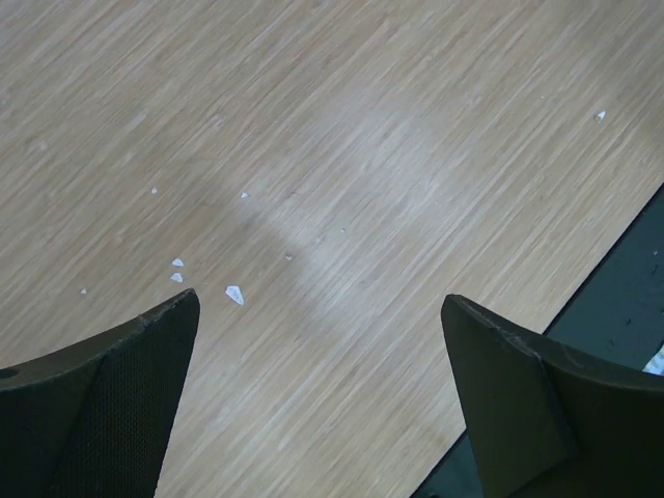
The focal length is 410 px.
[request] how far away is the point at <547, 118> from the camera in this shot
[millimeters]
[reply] 346mm.
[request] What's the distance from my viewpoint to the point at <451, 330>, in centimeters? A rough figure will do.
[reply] 14cm.
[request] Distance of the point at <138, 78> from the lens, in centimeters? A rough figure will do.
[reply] 27cm.
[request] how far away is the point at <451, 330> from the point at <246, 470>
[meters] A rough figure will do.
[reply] 0.24m.
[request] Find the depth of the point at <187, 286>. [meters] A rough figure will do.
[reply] 0.28m.
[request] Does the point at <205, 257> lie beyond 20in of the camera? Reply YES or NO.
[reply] NO.
